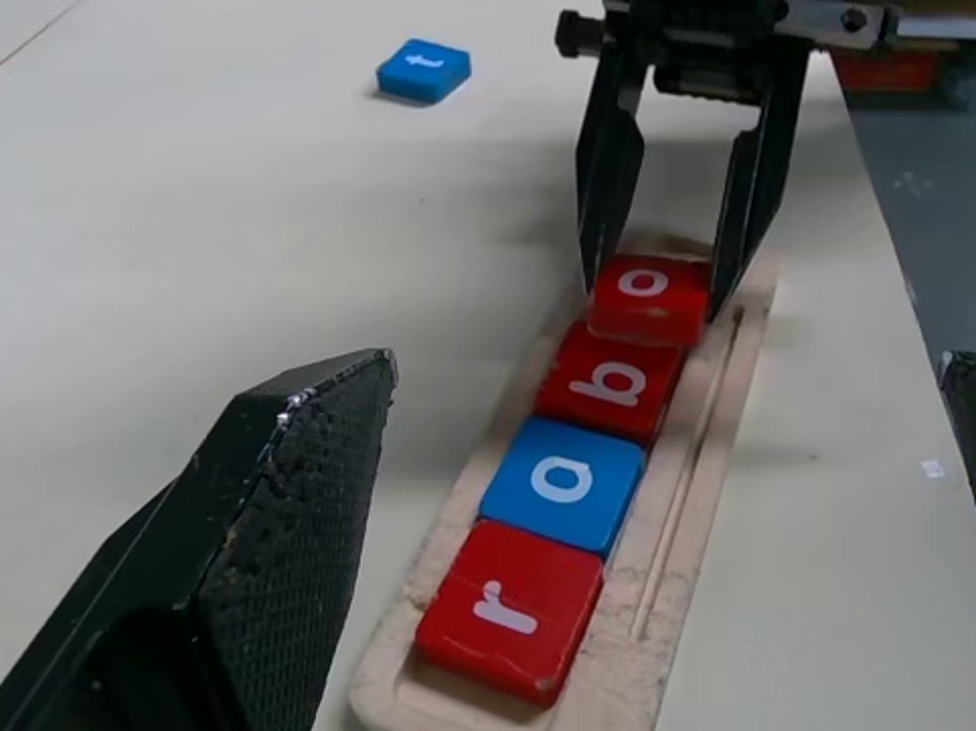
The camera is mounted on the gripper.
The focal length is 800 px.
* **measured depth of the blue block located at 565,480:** 18.7 centimetres
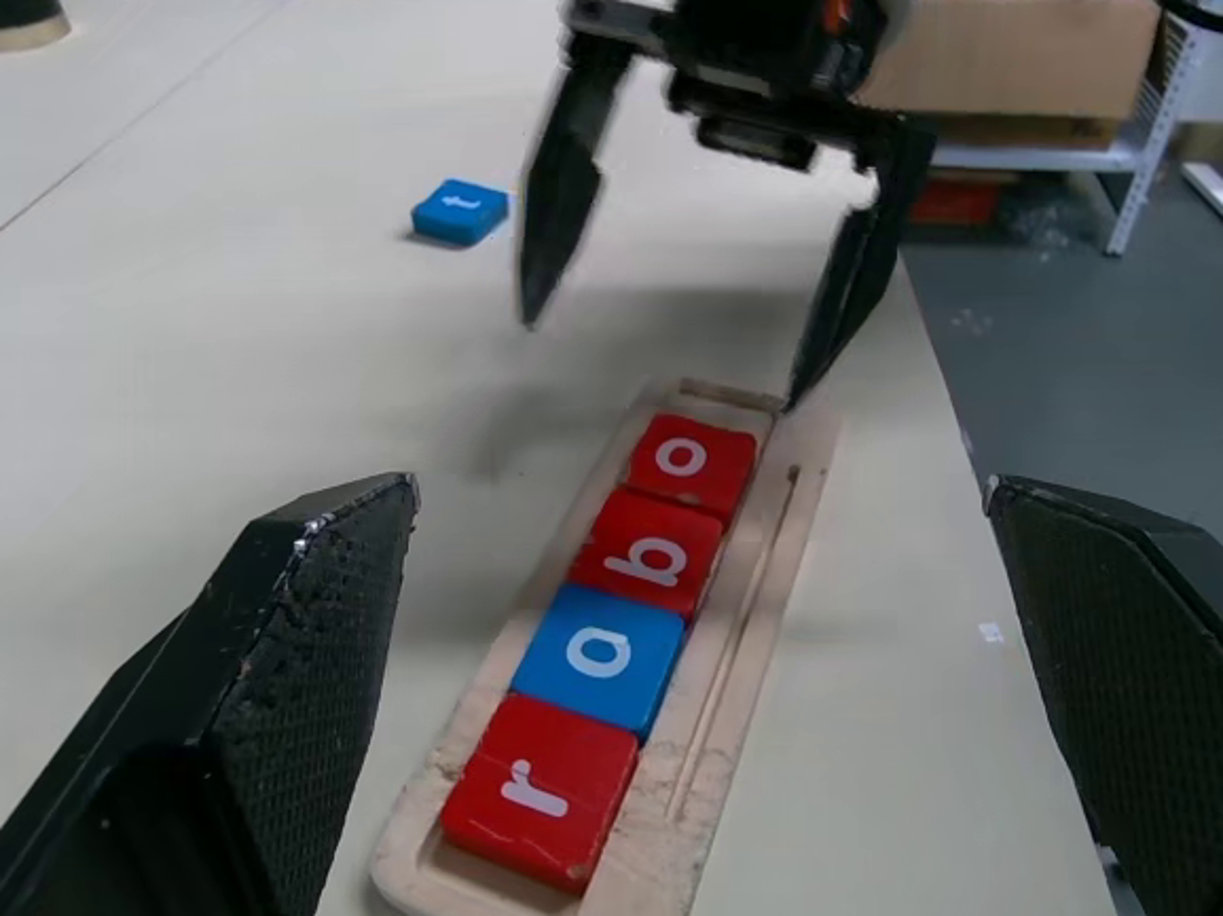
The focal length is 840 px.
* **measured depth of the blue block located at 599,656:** 18.6 centimetres
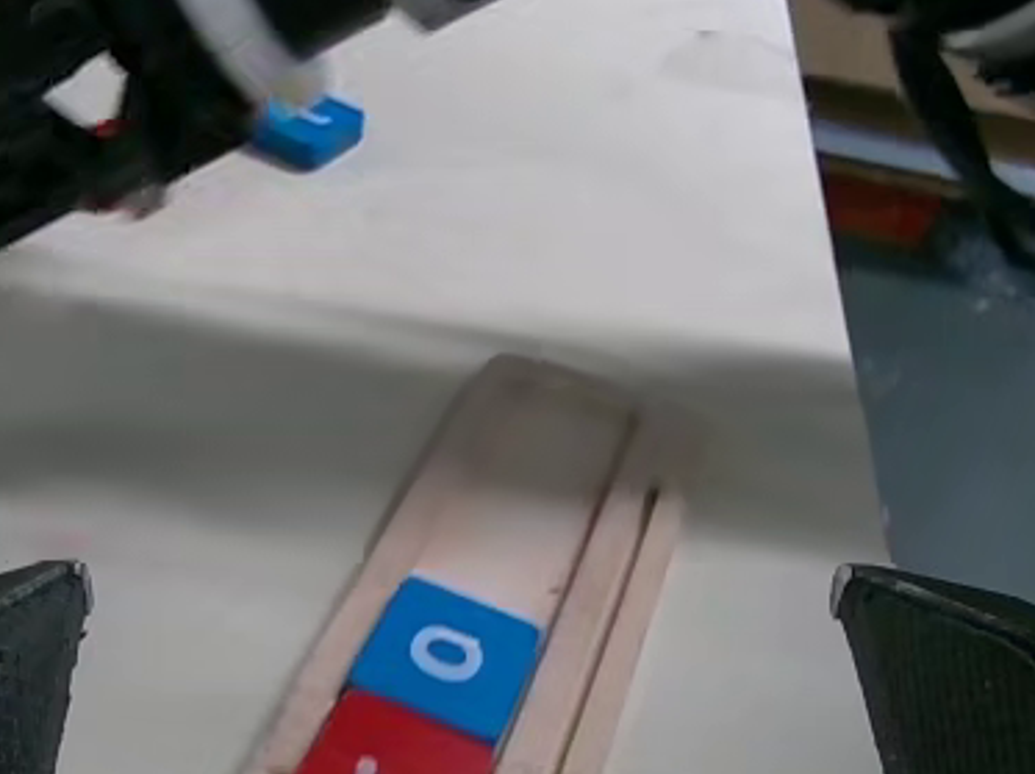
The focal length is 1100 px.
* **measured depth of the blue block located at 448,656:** 21.3 centimetres
